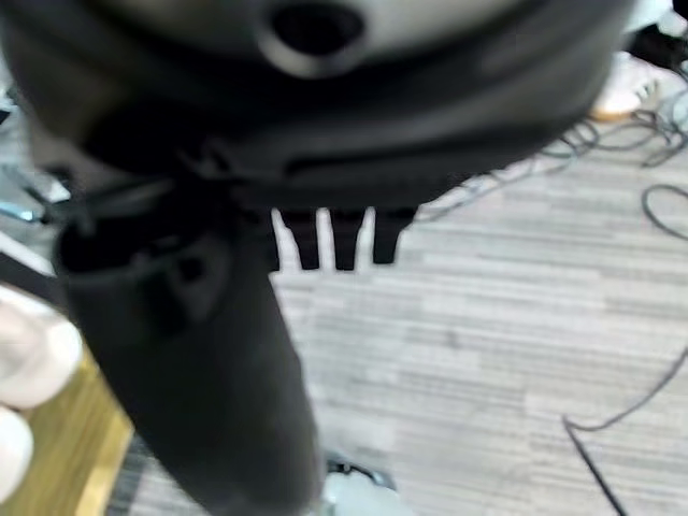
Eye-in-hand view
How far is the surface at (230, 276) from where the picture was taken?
6.9 centimetres
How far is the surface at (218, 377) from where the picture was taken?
7.2 centimetres
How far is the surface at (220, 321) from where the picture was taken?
6.8 centimetres
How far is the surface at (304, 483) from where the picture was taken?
10.0 centimetres
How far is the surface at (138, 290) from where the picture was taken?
6.1 centimetres
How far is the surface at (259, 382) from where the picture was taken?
7.8 centimetres
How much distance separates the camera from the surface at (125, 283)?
6.1 centimetres
